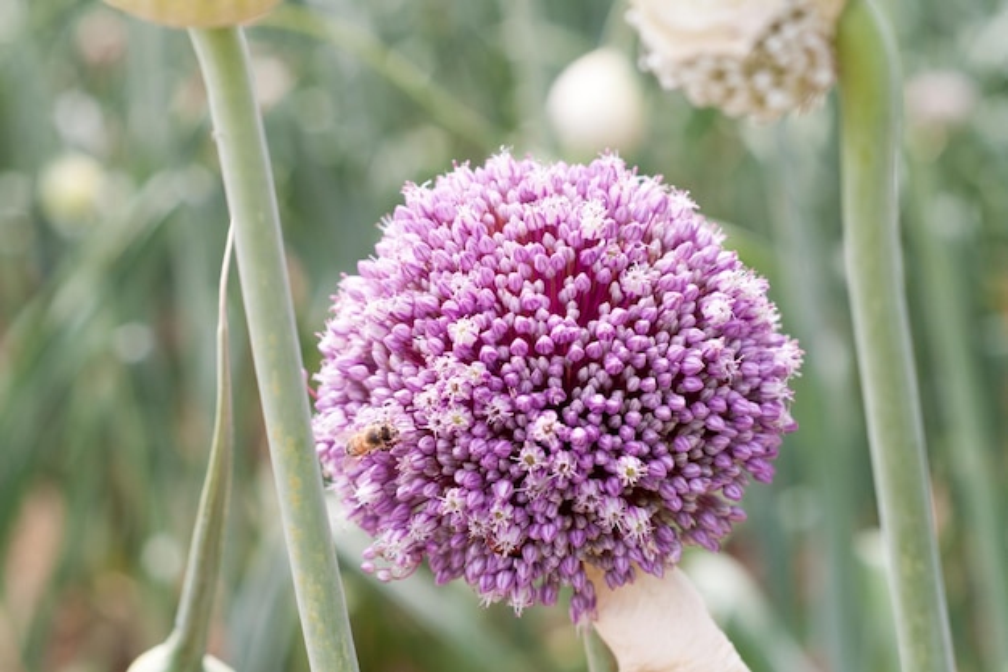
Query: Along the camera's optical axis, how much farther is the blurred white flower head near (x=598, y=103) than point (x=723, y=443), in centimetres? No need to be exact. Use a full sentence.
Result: The additional distance from the camera to the blurred white flower head near (x=598, y=103), beyond point (x=723, y=443), is 44cm.
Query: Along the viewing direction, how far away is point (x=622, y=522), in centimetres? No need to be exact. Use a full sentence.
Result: Relative to the camera, point (x=622, y=522) sits at a depth of 44cm.
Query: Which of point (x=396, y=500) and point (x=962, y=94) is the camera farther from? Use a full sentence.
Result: Seen from the camera, of point (x=396, y=500) and point (x=962, y=94) the further one is point (x=962, y=94).
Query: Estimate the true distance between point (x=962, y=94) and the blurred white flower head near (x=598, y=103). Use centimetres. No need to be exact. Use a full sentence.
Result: The real-world distance between point (x=962, y=94) and the blurred white flower head near (x=598, y=103) is approximately 45cm.
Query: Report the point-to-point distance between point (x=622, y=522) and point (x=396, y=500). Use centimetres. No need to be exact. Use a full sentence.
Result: The direct distance between point (x=622, y=522) and point (x=396, y=500) works out to 5cm.
